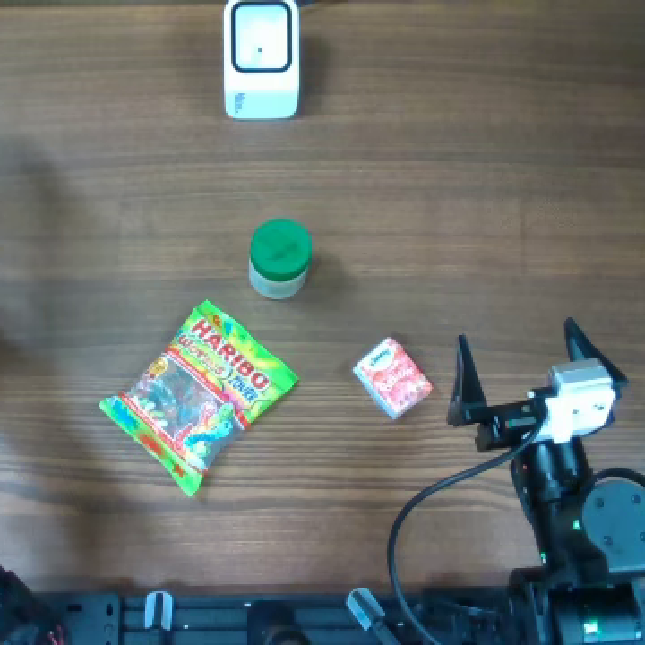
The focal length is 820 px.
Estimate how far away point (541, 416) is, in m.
0.678
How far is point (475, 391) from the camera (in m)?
0.693
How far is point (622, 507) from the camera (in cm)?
58.9
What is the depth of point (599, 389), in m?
0.699
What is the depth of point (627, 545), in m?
0.580
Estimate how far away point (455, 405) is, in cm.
73.7
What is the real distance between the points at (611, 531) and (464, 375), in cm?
17.5
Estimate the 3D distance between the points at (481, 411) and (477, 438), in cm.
5.4
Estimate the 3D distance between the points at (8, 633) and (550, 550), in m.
0.457
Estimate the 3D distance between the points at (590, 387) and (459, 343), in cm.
11.7
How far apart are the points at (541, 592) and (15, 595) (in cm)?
43.6
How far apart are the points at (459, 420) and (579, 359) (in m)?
0.134
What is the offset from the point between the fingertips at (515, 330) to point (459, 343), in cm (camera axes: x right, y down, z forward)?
-5.1, 1.1, -0.2
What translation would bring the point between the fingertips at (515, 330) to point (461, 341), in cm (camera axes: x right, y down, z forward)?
-5.1, 0.9, -0.9
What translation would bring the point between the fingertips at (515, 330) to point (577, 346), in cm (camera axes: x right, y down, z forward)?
5.5, 1.4, -0.3
